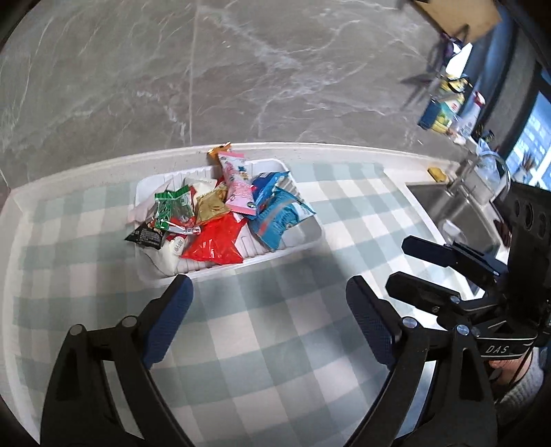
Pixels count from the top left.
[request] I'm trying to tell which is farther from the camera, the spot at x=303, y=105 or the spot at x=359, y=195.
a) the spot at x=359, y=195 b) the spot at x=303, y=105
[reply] a) the spot at x=359, y=195
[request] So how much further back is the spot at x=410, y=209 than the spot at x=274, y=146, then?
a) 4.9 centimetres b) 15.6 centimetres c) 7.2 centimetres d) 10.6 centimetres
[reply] d) 10.6 centimetres
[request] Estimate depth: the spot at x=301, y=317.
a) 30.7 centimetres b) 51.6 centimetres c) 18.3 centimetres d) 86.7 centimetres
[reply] a) 30.7 centimetres
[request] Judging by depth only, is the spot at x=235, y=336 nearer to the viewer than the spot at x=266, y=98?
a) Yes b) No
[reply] a) Yes
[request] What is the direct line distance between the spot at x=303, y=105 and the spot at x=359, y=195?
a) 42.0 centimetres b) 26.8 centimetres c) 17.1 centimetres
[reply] b) 26.8 centimetres
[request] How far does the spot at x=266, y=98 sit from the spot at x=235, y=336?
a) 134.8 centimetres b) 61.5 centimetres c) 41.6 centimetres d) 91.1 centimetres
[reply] c) 41.6 centimetres
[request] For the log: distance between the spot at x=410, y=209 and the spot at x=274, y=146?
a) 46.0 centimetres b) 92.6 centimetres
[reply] a) 46.0 centimetres
